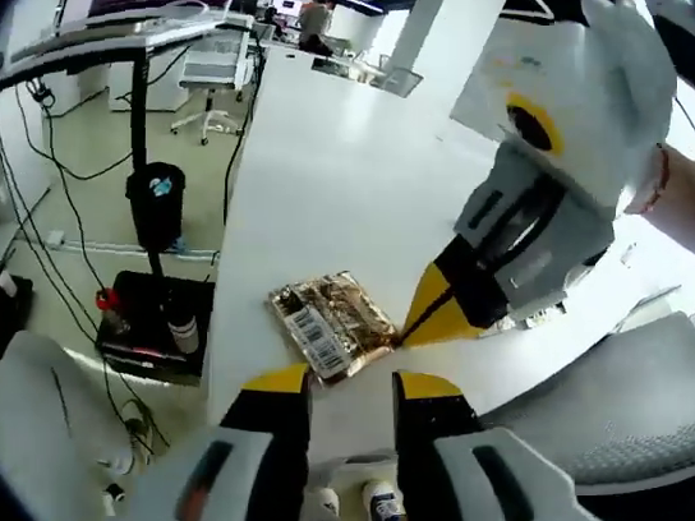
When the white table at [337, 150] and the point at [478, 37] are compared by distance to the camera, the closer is the white table at [337, 150].
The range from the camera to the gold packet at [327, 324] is 15 cm.
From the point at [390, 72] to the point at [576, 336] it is 260 cm.
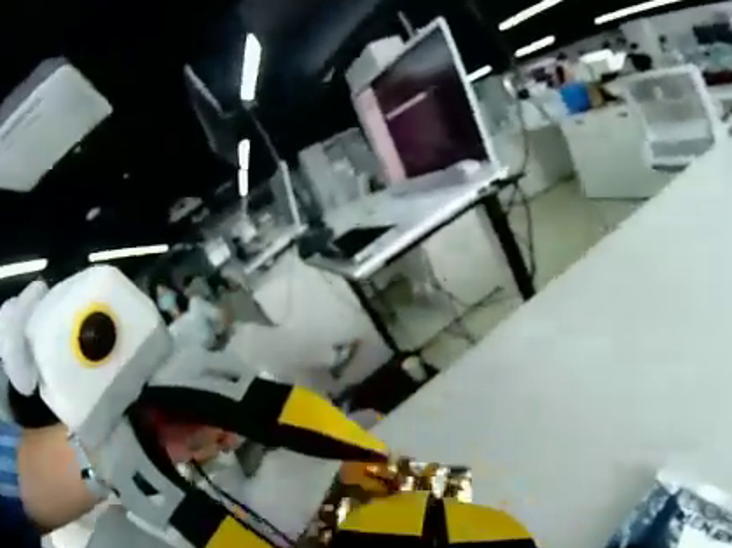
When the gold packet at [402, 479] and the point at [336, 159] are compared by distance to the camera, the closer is the gold packet at [402, 479].
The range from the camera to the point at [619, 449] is 18 cm.
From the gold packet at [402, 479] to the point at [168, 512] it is 10 cm.
